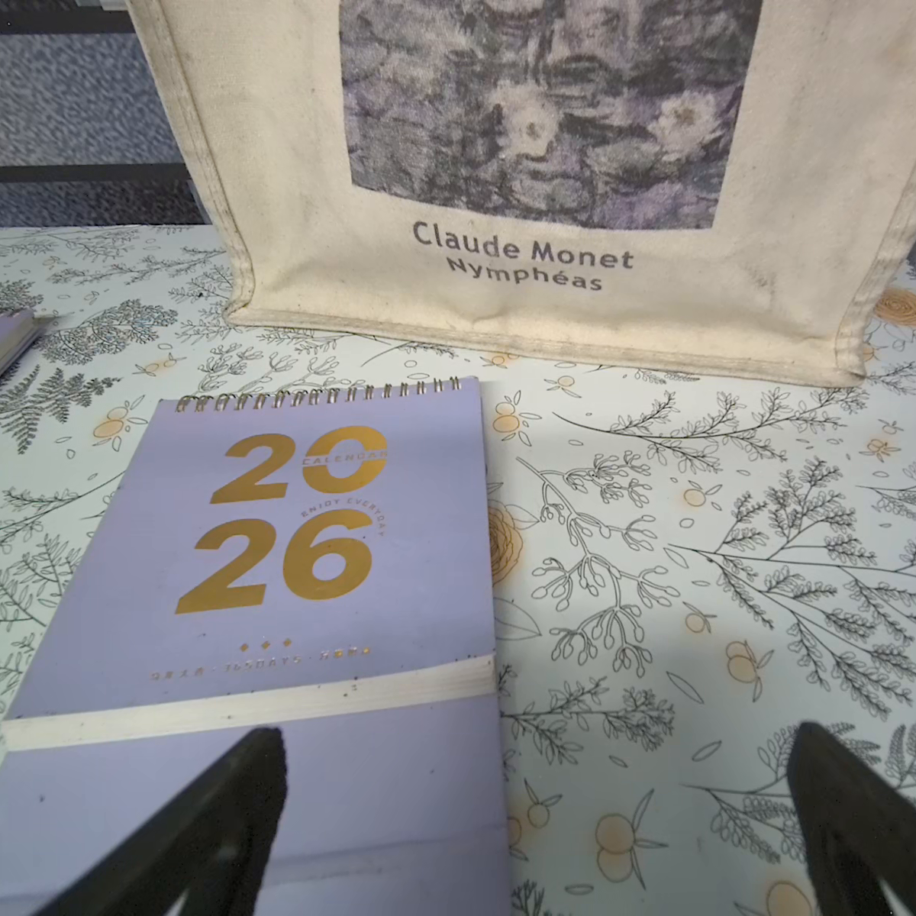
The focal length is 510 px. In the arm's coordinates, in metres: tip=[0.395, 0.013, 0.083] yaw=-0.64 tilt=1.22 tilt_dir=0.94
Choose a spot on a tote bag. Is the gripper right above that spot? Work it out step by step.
Tote bag: pixel (630, 182)
Spot straight below the gripper: (534, 834)
Gap right in the image ≈ 0.043 m
Gap up in the image ≈ 0.204 m
Image right, in the arm's axes = (cos(yaw), sin(yaw)) = (cos(-0.64), sin(-0.64)) = (0.802, -0.597)
Image up, in the arm's axes = (-sin(yaw), cos(yaw)) = (0.597, 0.802)
Move = gap right * image right + gap up * image up = 0.043 * (0.802, -0.597) + 0.204 * (0.597, 0.802) = (0.156, 0.138) m
Goal = tip + move = (0.395, 0.013) + (0.156, 0.138) = (0.551, 0.151) m
Length of the move = sqrt(0.156^2 + 0.138^2) = 0.208 m
Lined up (within 0.02 m)? 0.208 >= 0.02, so no
